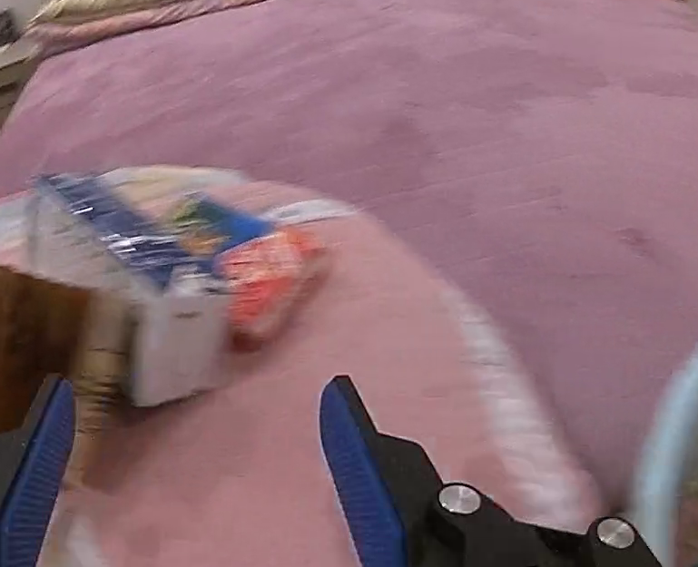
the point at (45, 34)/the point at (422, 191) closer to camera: point at (422, 191)
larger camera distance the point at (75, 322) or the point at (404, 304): point at (404, 304)
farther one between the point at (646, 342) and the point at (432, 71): point at (432, 71)
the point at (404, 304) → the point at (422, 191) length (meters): 0.408
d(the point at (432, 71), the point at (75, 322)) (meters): 0.828
